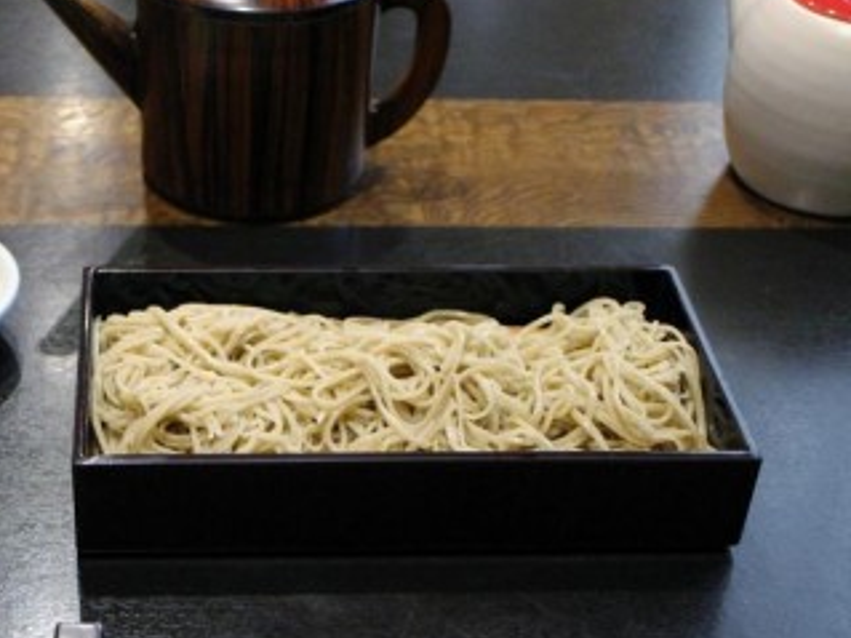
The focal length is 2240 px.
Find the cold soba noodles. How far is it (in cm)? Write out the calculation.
Position in the image: (396, 380)
Opposite edges: (92, 380), (700, 385)
Size in pixels = sqrt((700 - 92)^2 + (385 - 380)^2) = 608 px
True size: about 20.9 cm
Depth = focal length * true size / size in pixels = 2240 * 20.9 / 608 = 77.0 cm
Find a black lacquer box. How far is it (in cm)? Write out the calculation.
Position in the image: (409, 481)
Opposite edges: (73, 439), (756, 449)
Size in pixels = sqrt((756 - 73)^2 + (449 - 439)^2) = 683 px
True size: about 22.4 cm
Depth = focal length * true size / size in pixels = 2240 * 22.4 / 683 = 73.5 cm
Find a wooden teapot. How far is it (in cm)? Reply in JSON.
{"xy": [257, 57], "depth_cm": 85.8}
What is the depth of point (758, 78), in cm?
91.8
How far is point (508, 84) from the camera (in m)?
1.04
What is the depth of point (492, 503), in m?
0.73
